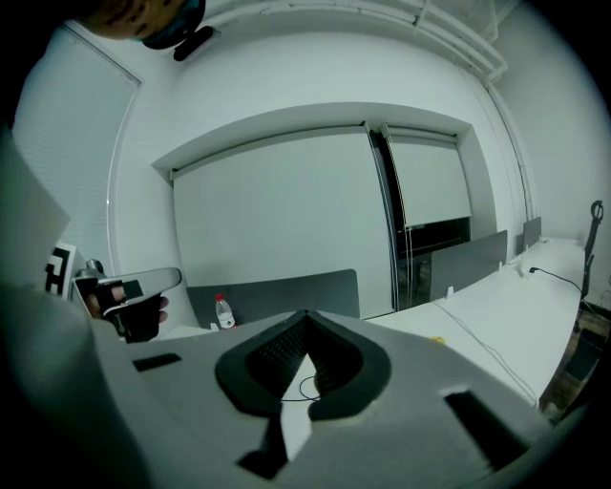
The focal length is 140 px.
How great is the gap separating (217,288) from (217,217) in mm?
395

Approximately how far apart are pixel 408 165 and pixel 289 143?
2.307 ft

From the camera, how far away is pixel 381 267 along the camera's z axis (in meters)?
0.69

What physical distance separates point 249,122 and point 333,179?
0.51 m

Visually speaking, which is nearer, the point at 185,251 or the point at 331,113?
the point at 331,113

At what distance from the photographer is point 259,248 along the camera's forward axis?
0.71 m

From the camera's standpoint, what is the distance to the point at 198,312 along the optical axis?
57.2 cm

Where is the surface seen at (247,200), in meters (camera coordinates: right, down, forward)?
(-0.309, -0.214, 0.705)

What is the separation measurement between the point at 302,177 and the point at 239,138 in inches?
17.02

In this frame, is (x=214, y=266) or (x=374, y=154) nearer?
(x=374, y=154)

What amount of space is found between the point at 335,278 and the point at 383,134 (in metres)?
0.89

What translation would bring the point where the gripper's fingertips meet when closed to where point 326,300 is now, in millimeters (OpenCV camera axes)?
(80, 175, 417)

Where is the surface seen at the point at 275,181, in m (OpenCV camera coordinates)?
(-0.160, -0.301, 0.694)

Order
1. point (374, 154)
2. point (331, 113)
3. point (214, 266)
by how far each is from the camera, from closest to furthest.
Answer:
point (331, 113), point (374, 154), point (214, 266)

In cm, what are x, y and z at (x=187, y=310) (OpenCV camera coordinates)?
(-77.8, 45.7, 72.4)

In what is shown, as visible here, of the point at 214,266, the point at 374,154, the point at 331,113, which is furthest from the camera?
the point at 214,266

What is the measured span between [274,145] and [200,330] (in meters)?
1.06

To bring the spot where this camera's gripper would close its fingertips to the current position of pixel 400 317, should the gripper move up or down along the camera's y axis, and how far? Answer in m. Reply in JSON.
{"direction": "down", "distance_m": 0.269}

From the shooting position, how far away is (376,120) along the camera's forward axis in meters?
0.63

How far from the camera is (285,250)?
0.71 m

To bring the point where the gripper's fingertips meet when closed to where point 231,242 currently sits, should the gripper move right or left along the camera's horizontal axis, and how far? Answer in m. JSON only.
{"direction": "left", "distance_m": 0.398}

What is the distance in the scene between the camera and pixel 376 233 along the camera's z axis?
68.3 centimetres

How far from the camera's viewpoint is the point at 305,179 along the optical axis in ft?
2.25

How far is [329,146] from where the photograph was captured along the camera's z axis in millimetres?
671

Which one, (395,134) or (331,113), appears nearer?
(331,113)

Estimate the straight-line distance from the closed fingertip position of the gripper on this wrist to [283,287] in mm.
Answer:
450

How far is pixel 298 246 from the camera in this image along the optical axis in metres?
0.70
